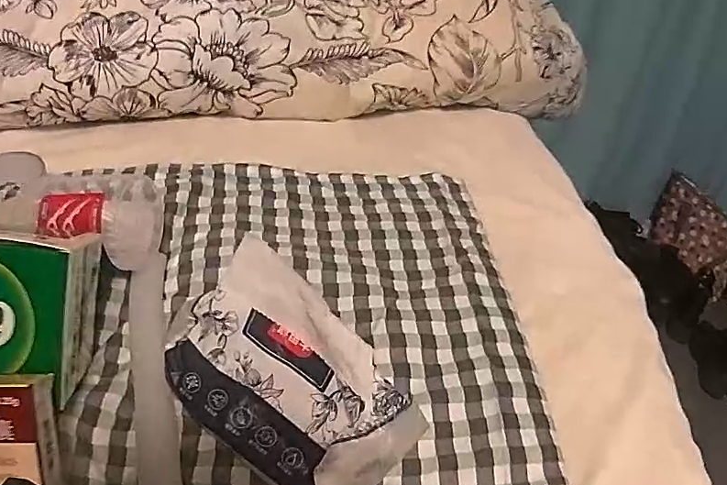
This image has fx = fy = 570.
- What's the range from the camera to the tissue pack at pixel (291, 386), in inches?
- 10.4 inches
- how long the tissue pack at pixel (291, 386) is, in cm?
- 12.8 centimetres
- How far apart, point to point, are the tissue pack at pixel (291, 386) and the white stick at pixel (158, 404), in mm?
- 79 millimetres
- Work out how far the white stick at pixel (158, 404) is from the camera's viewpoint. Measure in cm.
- 29.5 centimetres
